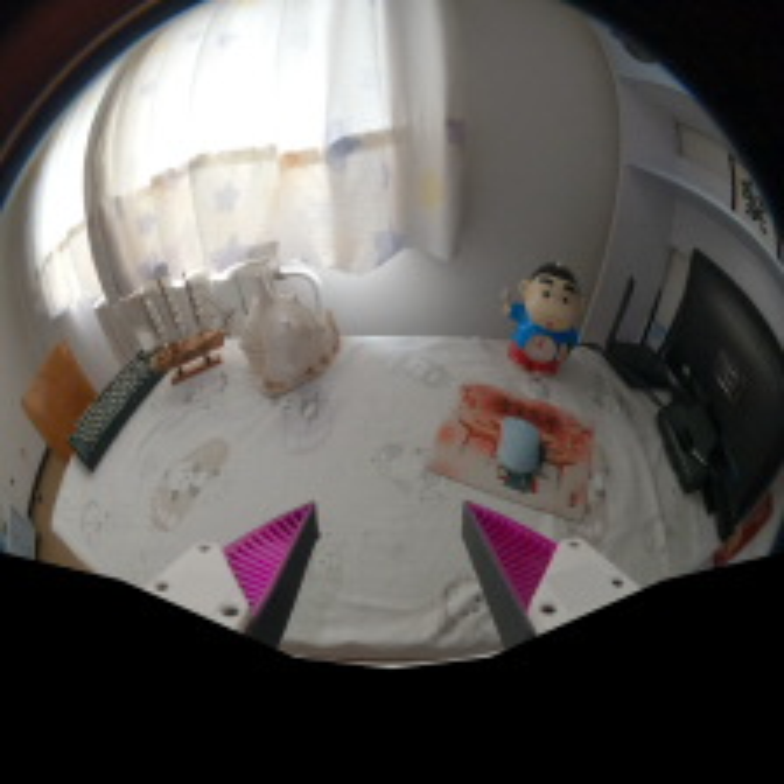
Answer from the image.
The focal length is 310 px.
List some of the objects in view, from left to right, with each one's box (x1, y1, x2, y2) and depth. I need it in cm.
- wooden ship model: [144, 273, 234, 385], 50.2 cm
- red mouse pad: [427, 385, 592, 522], 45.1 cm
- light blue computer mouse: [497, 416, 542, 476], 41.5 cm
- cartoon boy figurine: [504, 262, 581, 374], 46.5 cm
- black router: [606, 276, 672, 388], 56.3 cm

